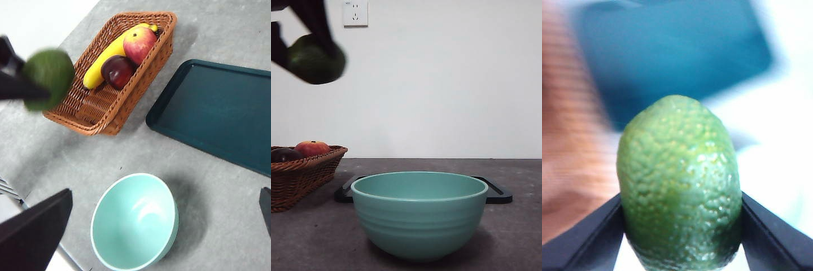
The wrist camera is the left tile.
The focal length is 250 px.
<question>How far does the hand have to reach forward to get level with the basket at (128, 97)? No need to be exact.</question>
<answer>35 centimeters.</answer>
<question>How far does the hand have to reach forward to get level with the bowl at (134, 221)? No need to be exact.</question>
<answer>20 centimeters.</answer>
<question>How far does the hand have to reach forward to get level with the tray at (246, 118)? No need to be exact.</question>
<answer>26 centimeters.</answer>
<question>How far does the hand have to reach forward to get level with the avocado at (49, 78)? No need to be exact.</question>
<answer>18 centimeters.</answer>
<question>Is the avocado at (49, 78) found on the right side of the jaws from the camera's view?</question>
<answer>No.</answer>
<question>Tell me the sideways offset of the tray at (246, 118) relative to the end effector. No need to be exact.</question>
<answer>12 centimeters right.</answer>
